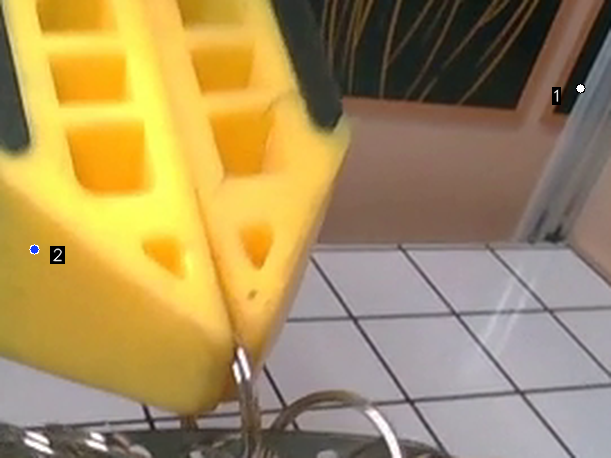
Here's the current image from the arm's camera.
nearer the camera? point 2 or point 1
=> point 2
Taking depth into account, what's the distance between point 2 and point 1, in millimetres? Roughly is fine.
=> 907 mm
